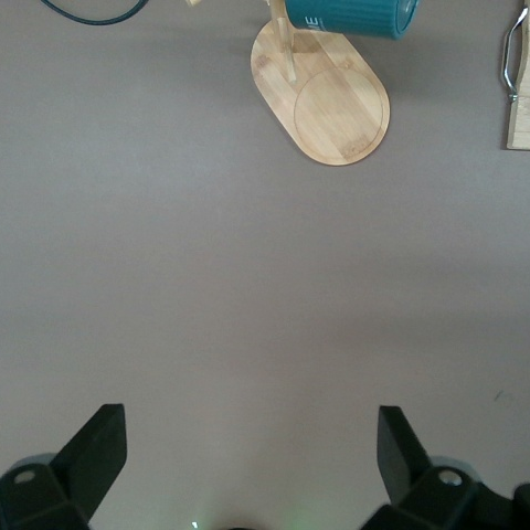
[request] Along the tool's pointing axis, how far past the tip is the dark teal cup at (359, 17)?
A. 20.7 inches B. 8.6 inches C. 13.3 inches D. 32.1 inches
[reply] B. 8.6 inches
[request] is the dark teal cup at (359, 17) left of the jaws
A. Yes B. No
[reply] B. No
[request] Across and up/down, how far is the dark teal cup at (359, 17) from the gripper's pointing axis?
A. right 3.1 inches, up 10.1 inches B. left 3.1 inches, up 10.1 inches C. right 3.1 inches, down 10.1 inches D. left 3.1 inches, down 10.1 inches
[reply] A. right 3.1 inches, up 10.1 inches
